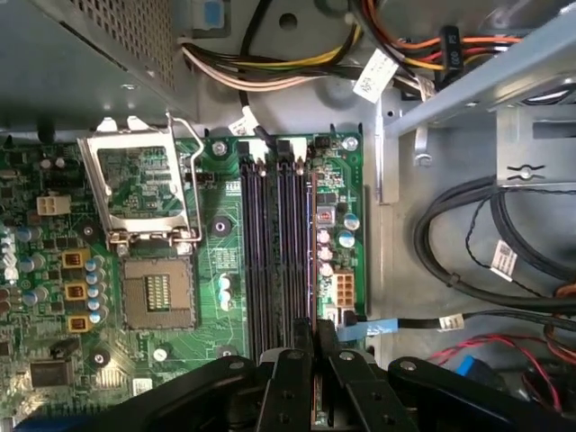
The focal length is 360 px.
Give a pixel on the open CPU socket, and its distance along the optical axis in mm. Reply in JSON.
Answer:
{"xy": [157, 288], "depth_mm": 202}

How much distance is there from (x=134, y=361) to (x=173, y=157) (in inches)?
4.82

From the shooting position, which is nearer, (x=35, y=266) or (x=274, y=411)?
(x=274, y=411)

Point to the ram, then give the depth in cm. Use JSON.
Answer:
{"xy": [312, 271], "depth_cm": 19.4}

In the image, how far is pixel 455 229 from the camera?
0.216 metres

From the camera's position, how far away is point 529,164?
156mm

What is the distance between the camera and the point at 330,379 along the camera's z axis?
0.365ft

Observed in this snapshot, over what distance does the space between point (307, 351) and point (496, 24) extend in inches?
6.97

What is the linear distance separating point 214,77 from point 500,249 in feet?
0.626

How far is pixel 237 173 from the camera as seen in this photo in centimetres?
19.8

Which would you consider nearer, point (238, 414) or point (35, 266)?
point (238, 414)

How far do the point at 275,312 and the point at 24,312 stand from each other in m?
0.146

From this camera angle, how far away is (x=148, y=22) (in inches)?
5.35

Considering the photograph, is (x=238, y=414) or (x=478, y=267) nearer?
(x=238, y=414)

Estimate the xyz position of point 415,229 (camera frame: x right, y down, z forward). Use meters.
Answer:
(0.075, 0.006, 0.210)

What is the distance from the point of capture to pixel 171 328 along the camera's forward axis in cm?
20.4

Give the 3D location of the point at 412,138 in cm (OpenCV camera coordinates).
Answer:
(7.3, -4.8, 20.8)

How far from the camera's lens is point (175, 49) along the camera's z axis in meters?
0.168

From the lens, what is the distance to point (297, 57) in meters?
0.202
